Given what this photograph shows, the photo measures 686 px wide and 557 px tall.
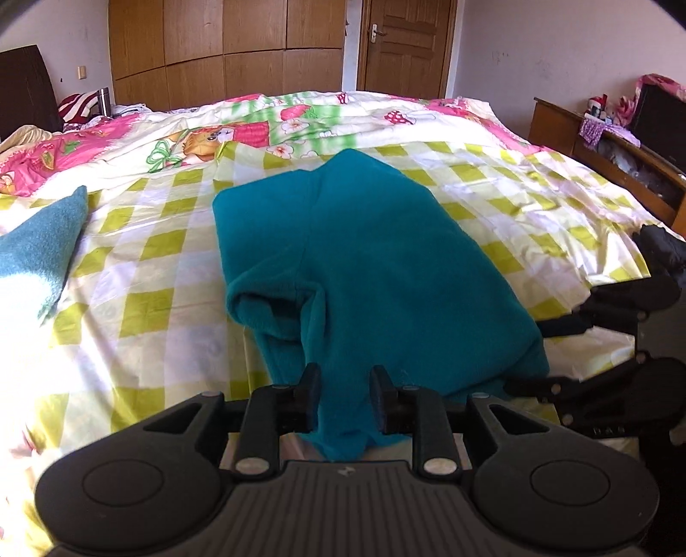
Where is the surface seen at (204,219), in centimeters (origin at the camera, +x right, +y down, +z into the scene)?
(-18.8, -10.6, 38.8)

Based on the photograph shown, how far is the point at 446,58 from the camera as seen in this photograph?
7.785 ft

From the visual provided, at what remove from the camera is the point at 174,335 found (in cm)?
25.1

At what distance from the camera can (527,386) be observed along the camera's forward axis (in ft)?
0.644

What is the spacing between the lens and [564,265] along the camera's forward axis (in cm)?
36.8

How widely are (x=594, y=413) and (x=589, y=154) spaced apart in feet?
4.973

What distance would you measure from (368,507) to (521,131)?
2.721 metres

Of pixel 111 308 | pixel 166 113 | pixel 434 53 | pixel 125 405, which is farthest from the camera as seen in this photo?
pixel 434 53

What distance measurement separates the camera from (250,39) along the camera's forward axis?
5.060ft

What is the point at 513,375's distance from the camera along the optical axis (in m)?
0.212

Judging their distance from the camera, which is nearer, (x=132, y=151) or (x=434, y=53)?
(x=132, y=151)

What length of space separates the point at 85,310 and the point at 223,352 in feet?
0.600

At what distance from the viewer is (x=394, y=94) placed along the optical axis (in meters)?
2.587

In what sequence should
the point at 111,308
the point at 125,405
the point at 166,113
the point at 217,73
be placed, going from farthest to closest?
the point at 217,73 → the point at 166,113 → the point at 111,308 → the point at 125,405

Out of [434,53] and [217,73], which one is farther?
[434,53]

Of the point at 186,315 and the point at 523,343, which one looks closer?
the point at 523,343

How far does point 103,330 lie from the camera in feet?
0.803

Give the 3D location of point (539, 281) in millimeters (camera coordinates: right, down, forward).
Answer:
(240, -22, 348)

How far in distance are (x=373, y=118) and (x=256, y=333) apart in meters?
0.683

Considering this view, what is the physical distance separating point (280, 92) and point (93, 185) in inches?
75.38

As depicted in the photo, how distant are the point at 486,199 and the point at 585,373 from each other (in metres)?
0.346

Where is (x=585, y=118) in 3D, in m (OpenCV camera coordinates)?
(1.088, -0.818, 0.973)

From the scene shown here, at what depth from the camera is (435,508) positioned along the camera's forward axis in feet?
0.155
